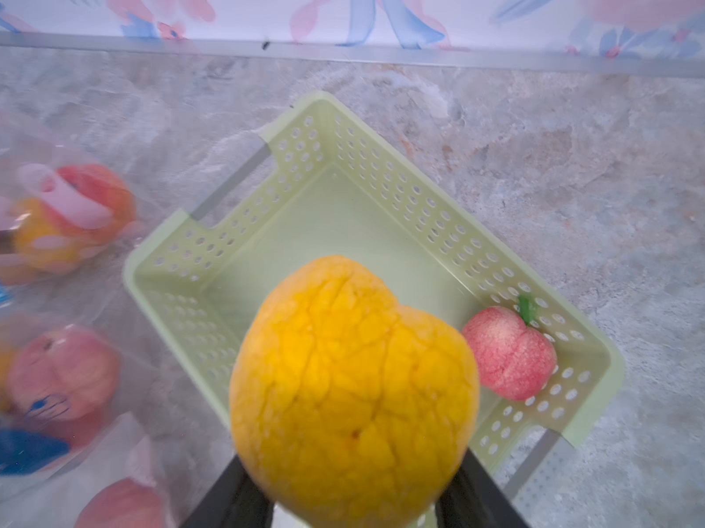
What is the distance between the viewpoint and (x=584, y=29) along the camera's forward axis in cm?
31.9

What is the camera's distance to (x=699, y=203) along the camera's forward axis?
30.2 centimetres

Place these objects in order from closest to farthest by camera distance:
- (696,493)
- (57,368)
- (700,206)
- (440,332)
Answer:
(440,332) < (57,368) < (696,493) < (700,206)

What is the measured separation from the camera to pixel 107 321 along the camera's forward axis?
296 mm

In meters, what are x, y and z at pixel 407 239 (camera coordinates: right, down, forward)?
(0.056, -0.023, 0.299)

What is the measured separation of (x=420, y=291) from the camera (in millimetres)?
289

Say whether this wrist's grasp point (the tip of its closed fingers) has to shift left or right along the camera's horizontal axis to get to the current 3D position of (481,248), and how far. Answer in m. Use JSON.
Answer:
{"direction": "right", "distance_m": 0.098}

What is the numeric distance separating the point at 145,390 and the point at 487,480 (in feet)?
1.035

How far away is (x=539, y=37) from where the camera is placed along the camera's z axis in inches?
13.08

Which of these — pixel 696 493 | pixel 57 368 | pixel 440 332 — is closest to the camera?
pixel 440 332

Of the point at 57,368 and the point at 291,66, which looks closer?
the point at 57,368

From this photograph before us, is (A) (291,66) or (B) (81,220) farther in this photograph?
(A) (291,66)

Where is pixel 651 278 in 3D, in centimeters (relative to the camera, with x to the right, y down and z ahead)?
(29.0, 1.3, 28.1)

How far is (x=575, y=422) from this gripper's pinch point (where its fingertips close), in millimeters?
177

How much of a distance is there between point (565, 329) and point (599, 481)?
143 millimetres

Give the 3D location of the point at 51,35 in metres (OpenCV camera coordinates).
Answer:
(-0.391, -0.279, 0.392)

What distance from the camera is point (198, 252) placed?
0.267 metres

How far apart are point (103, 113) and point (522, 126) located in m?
0.487

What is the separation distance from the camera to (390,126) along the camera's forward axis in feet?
1.100

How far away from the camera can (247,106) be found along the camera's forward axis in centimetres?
35.2

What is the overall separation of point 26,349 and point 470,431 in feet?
0.919

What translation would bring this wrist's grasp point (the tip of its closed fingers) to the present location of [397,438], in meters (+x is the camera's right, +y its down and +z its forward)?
(0.007, -0.018, -0.036)

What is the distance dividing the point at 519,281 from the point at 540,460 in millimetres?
112

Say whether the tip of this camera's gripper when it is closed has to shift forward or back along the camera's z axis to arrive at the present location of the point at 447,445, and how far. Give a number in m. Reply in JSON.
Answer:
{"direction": "back", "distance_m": 0.032}

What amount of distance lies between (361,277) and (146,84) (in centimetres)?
43.7

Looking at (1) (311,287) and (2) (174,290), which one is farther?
(2) (174,290)

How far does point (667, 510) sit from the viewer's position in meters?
0.239
